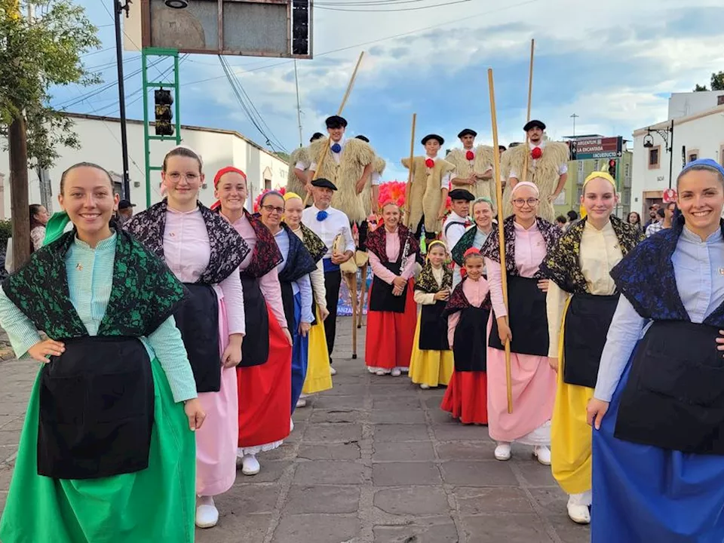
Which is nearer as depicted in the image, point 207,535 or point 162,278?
point 162,278

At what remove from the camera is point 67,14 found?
32.2 feet

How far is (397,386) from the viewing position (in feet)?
23.6

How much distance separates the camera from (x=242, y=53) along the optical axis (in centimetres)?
1442

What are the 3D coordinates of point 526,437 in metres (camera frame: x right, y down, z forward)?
(1.17, 1.18, 4.72)

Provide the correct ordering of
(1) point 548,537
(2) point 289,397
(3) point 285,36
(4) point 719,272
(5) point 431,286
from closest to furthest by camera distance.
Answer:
1. (4) point 719,272
2. (1) point 548,537
3. (2) point 289,397
4. (5) point 431,286
5. (3) point 285,36

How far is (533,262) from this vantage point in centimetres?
452

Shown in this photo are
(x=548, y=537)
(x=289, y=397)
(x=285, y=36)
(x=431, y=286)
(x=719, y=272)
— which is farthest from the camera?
(x=285, y=36)

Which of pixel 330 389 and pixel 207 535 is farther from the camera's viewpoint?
pixel 330 389

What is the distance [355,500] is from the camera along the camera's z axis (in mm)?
4040

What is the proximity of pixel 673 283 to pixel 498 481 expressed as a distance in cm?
220

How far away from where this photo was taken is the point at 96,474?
8.64 feet

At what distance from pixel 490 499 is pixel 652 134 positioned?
36.5 meters

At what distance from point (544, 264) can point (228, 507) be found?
7.68ft

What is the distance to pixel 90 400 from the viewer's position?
8.54ft

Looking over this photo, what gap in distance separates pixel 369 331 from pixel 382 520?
162 inches

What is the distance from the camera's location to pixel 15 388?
753 centimetres

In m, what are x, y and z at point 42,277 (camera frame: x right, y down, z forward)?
(-1.21, 0.02, 2.64)

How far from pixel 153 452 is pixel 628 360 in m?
2.00

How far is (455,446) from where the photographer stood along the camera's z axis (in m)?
5.09

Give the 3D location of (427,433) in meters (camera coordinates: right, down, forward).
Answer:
(0.54, 1.31, 5.42)

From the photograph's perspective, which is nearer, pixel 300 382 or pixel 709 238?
pixel 709 238

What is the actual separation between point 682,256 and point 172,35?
1362 centimetres
